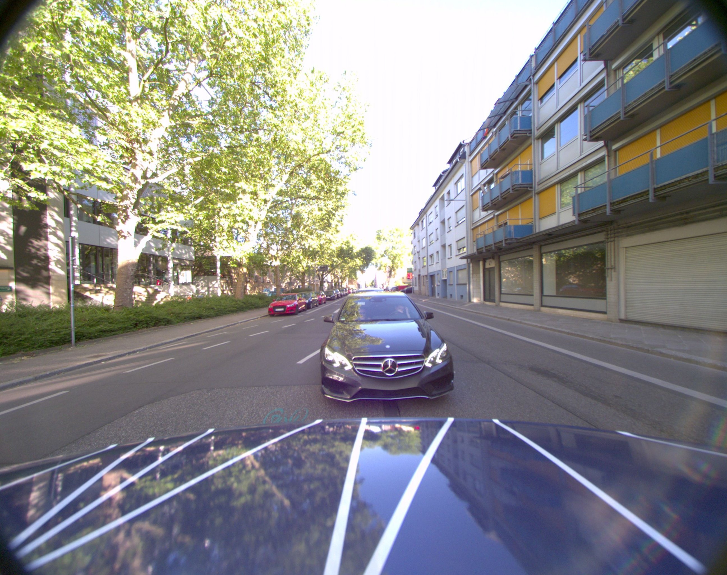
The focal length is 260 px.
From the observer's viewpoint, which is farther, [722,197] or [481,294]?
[481,294]

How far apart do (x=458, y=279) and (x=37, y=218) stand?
28367 mm

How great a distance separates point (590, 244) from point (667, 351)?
553cm

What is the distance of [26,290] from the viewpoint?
12462 mm

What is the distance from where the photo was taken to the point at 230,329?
39.7 ft

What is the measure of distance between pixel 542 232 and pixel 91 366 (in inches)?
690

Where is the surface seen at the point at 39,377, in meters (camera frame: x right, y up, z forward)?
(-7.01, -1.87, 5.49)

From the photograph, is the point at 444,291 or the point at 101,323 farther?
the point at 444,291

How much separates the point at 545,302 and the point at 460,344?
26.3 ft

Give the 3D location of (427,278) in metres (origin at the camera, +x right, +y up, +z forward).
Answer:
(9.41, 1.73, 38.68)

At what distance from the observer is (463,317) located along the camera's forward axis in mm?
13704

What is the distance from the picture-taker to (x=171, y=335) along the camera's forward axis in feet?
33.2

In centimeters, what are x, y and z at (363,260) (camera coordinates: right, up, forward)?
(-25, 653, 5688)

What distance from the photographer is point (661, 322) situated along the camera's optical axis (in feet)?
25.2

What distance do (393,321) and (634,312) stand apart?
885 cm

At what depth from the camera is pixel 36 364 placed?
20.8 ft

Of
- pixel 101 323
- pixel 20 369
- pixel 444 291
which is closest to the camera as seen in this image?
pixel 20 369

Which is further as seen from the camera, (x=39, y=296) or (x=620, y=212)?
(x=39, y=296)

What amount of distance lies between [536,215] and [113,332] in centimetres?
1859

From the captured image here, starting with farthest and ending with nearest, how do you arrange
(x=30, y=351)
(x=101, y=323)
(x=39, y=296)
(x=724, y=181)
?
(x=39, y=296) > (x=101, y=323) > (x=30, y=351) > (x=724, y=181)

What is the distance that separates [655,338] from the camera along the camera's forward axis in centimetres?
700

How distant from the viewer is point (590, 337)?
7.71 m

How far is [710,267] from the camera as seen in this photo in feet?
21.3
